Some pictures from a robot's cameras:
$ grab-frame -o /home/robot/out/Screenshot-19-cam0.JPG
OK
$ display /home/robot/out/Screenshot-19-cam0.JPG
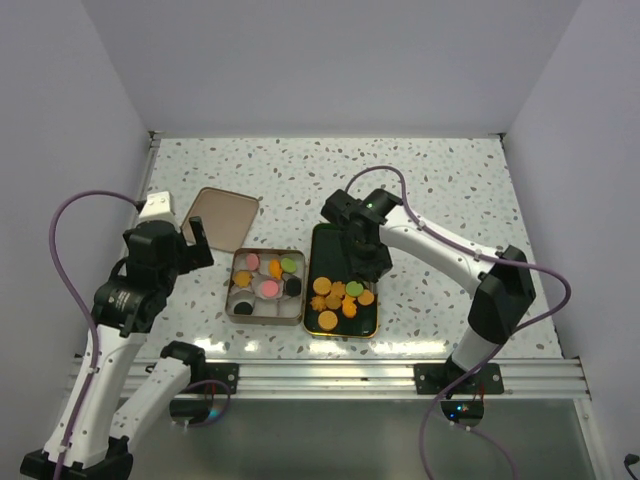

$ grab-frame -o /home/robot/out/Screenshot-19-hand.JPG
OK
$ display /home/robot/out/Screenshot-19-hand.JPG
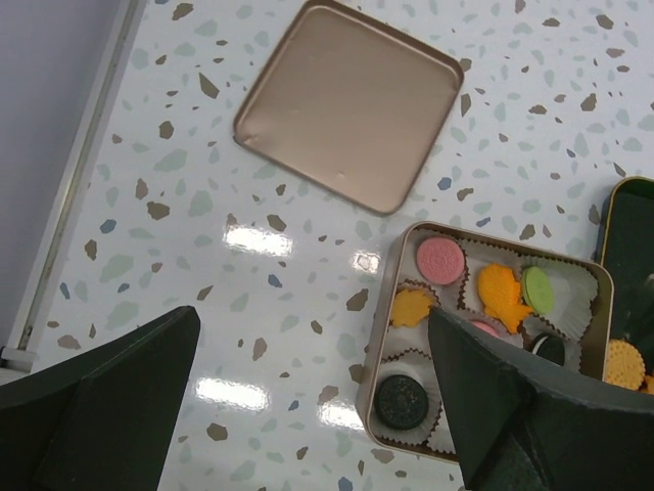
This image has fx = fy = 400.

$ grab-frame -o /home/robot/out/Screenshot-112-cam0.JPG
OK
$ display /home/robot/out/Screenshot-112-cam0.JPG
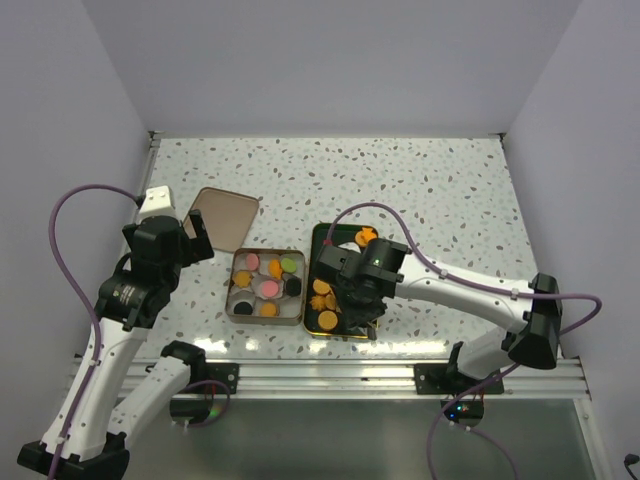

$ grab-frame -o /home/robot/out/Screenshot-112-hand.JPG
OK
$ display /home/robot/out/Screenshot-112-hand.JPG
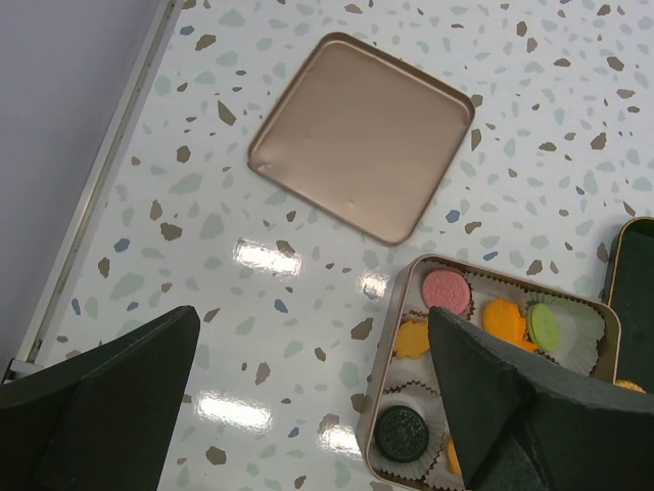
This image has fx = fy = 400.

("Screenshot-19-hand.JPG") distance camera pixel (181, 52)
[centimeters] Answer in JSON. {"value_cm": 40.5}
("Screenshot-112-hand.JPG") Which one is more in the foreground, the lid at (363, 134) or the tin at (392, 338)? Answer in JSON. {"value": "tin"}
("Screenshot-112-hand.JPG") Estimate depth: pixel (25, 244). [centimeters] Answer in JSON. {"value_cm": 37.3}
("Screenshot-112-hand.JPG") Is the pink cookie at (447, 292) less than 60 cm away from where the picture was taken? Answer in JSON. {"value": true}
